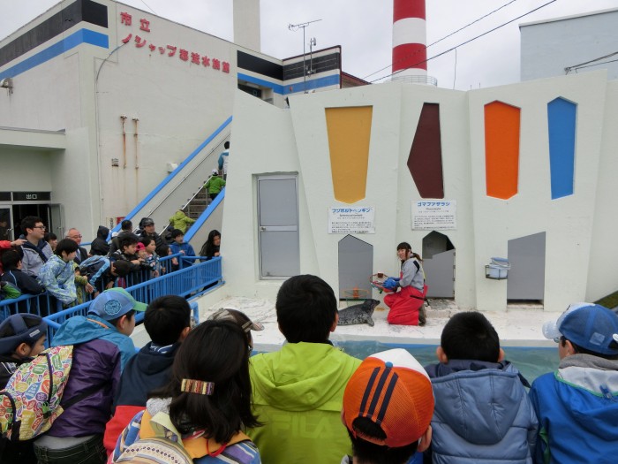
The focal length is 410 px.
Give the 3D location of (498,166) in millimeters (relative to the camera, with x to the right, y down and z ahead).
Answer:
(3140, -1083, 6867)

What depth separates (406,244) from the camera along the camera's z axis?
6.27 meters

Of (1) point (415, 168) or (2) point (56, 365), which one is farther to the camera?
(1) point (415, 168)

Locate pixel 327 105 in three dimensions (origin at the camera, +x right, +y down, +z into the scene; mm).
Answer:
(331, -2203, 7227)

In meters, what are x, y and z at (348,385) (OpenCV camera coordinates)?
(0.13, 0.52, 1.40)

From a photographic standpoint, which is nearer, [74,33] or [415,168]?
[415,168]

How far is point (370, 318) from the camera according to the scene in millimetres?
6750

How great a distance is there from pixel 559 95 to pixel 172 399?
7.35 meters

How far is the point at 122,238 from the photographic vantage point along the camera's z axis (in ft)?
19.4

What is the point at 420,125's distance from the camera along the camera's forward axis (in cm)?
716

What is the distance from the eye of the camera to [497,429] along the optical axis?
1.58 metres

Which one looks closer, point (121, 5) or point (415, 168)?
point (415, 168)

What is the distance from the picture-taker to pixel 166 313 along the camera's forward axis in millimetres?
2174

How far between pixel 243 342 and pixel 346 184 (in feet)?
19.6

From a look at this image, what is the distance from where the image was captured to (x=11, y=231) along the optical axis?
1148 centimetres

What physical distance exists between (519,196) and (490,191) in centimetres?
46

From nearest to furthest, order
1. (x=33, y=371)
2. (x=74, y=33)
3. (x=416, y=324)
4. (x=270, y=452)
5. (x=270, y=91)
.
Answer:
(x=270, y=452)
(x=33, y=371)
(x=416, y=324)
(x=74, y=33)
(x=270, y=91)

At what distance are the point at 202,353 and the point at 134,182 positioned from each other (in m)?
12.4

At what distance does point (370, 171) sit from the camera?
7.18 metres

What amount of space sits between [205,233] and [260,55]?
1038cm

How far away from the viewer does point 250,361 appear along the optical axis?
1.90m

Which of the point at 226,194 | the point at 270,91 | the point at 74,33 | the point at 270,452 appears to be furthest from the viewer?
the point at 270,91

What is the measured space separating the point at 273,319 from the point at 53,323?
3544 mm
